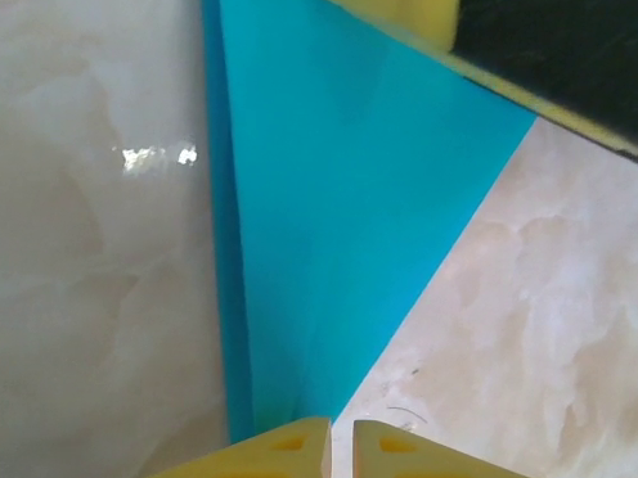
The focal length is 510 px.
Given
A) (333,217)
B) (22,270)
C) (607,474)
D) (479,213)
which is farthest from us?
(607,474)

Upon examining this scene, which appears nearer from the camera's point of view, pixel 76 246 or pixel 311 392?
pixel 76 246

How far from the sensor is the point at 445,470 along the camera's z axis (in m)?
0.068

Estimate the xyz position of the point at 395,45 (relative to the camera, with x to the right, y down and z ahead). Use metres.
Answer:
(0.015, -0.039, 0.102)

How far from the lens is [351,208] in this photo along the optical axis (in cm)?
10.2

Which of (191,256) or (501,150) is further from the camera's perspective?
(501,150)

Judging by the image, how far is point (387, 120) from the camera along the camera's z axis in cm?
10.4

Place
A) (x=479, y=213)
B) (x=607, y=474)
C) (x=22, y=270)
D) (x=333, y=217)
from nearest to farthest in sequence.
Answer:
(x=22, y=270) < (x=333, y=217) < (x=479, y=213) < (x=607, y=474)

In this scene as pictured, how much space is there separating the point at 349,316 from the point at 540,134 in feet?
0.236

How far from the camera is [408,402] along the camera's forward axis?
119mm

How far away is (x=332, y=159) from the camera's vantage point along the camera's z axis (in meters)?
0.099

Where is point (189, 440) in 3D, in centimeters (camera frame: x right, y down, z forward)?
(-2.4, 3.8, 9.4)

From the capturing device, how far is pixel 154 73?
84mm

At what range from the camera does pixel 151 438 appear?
0.298 ft

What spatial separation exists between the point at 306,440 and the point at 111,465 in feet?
0.119

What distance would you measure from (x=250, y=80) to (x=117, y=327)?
0.157ft

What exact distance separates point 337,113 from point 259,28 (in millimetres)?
21

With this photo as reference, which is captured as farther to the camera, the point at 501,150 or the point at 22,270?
the point at 501,150

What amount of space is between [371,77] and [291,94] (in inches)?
0.70

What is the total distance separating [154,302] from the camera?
0.290 feet

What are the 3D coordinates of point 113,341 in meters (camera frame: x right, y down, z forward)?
(-0.034, 0.017, 0.086)

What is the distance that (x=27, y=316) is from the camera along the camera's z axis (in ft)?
0.260

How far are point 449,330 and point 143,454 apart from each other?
0.241 ft
